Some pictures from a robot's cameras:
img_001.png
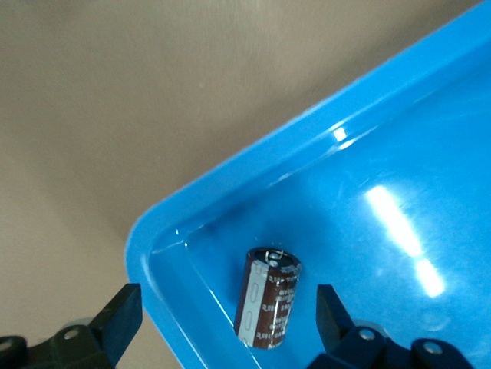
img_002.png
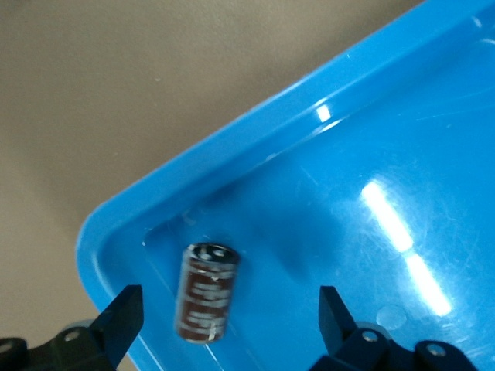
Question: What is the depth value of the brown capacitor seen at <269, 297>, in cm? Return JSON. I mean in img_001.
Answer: {"answer_cm": 14.7}

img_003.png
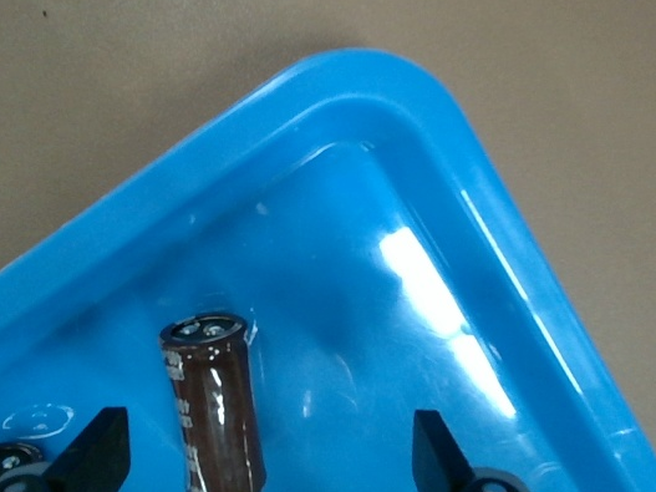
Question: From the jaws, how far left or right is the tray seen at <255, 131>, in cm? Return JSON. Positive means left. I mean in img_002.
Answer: {"left_cm": -1.3}

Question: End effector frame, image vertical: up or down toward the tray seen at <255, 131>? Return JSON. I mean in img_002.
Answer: {"answer": "up"}

